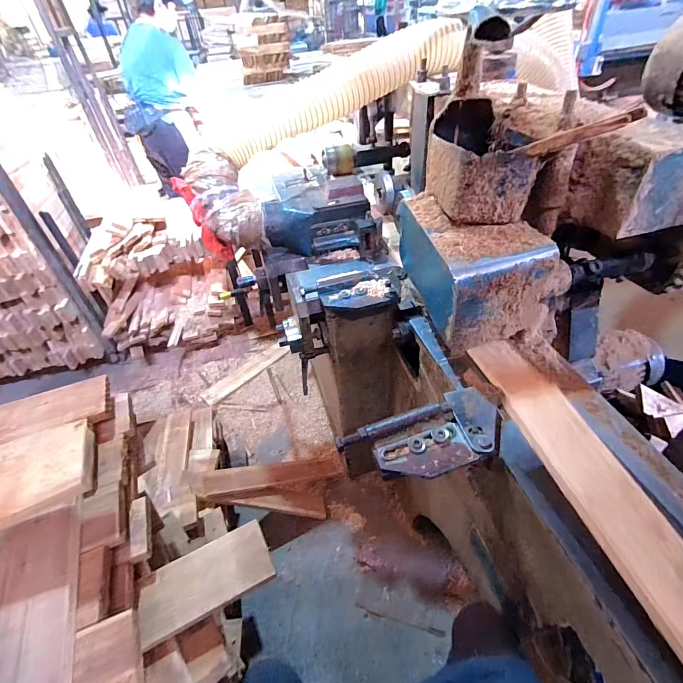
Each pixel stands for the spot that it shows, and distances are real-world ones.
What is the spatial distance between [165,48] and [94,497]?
103.00 inches

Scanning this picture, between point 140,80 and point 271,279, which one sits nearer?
point 271,279

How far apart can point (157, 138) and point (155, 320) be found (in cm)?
119.6

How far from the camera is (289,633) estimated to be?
3.769ft

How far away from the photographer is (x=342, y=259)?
1075mm

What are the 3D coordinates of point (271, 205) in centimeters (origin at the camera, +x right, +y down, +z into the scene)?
(-18.5, -35.9, 101.2)

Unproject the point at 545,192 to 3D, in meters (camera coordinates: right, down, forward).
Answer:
(0.346, -0.253, 0.647)

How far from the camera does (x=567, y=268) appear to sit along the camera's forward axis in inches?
29.83

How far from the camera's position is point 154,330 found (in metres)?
1.87

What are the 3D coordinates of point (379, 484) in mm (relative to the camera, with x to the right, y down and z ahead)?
(148, 559, 1487)

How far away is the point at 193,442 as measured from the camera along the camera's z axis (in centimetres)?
136.2

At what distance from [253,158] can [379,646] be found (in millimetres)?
2391

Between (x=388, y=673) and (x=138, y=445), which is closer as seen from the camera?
(x=138, y=445)

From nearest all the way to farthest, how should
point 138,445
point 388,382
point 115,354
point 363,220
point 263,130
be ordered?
point 138,445 < point 363,220 < point 388,382 < point 115,354 < point 263,130

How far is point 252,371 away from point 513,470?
1.58 meters

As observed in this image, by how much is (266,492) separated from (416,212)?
1.08m

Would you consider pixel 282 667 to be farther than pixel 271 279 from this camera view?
No

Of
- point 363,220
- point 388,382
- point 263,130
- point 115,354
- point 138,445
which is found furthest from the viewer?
point 263,130

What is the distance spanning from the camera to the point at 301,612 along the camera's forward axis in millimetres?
1198

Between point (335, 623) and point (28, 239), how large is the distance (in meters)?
1.85

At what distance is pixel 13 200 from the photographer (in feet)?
4.81

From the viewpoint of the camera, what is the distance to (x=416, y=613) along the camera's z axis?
1.16 metres

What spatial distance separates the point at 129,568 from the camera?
494 millimetres
